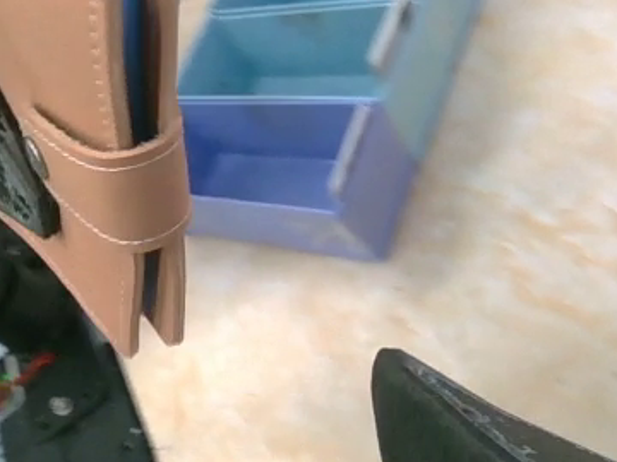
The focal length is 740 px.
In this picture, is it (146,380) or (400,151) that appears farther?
(146,380)

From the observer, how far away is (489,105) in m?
0.496

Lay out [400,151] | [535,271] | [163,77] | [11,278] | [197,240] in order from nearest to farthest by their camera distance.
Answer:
[163,77] < [535,271] < [400,151] < [11,278] < [197,240]

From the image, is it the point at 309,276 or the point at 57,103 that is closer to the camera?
the point at 57,103

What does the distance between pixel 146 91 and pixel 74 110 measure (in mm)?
19

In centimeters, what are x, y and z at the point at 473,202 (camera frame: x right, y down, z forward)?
(9.6, -1.6, 46.6)

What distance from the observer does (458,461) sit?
0.106 metres

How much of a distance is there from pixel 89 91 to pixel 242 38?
1.473 ft

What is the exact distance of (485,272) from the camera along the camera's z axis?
440mm

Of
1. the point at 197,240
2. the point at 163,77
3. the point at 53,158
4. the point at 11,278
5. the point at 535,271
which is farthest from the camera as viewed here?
the point at 197,240

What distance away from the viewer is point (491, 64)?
0.511 m

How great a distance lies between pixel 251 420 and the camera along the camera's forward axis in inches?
17.98

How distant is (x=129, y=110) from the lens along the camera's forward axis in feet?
0.401

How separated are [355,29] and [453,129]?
3.61 inches

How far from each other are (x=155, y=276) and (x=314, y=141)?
0.361m

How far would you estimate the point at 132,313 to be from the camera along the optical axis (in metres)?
0.161

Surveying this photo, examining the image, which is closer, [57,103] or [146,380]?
[57,103]

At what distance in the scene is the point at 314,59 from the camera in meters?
0.552

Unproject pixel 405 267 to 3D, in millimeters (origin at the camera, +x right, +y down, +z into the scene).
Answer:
(56, 23, 463)

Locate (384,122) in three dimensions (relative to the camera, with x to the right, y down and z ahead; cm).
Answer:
(4.2, -6.3, 44.7)

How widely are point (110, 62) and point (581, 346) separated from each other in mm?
340

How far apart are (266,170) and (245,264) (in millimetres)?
74

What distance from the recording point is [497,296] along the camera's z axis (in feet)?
1.410
